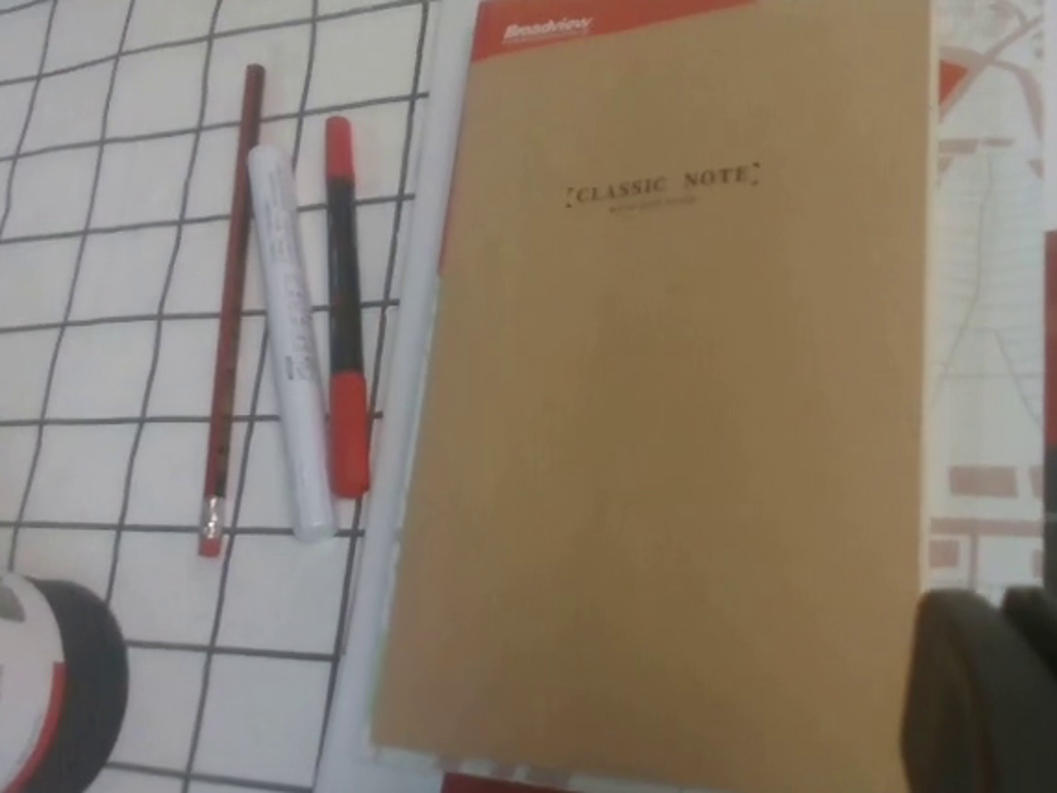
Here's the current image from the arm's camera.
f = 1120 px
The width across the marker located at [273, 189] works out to 1.6 cm.
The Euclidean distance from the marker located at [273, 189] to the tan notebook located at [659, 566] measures 20.9 cm.
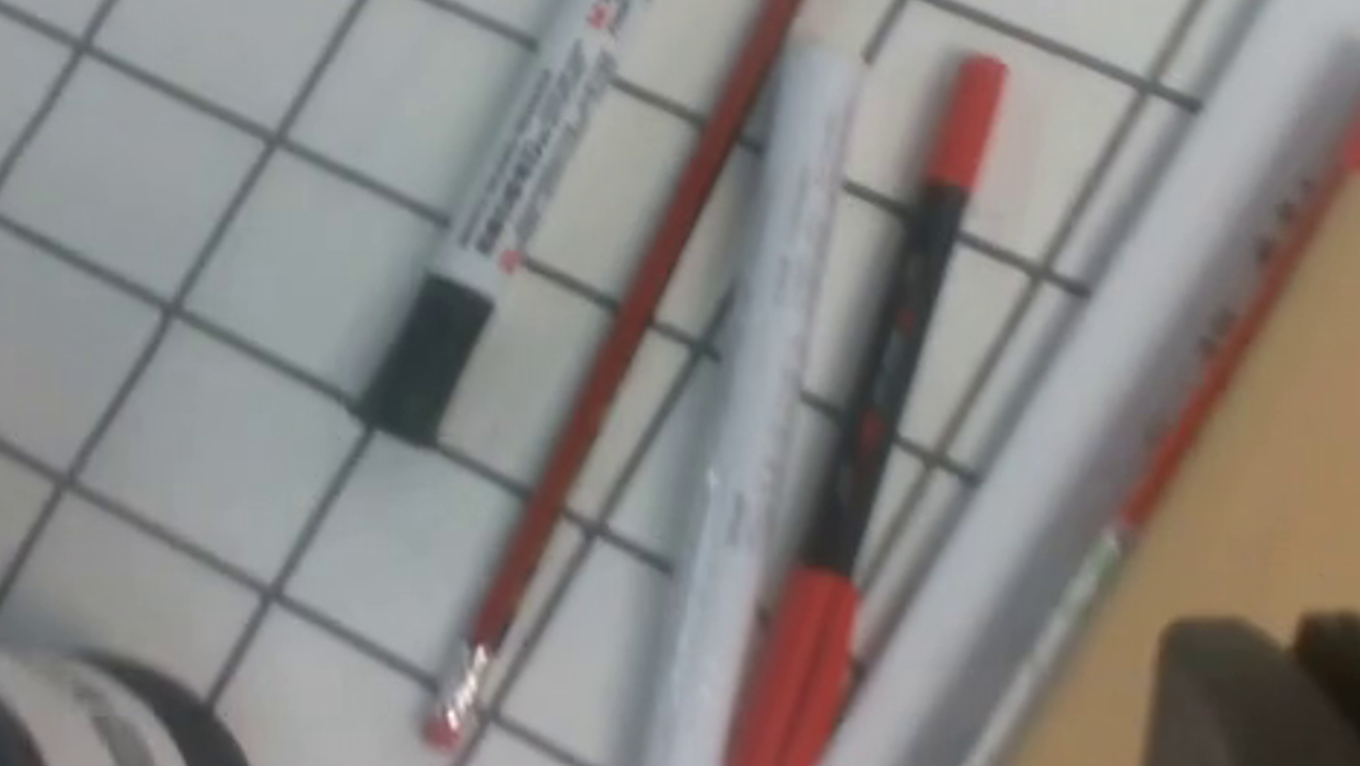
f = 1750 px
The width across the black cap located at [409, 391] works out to 1.3 cm.
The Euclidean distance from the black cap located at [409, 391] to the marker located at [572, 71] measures 7.1 cm.
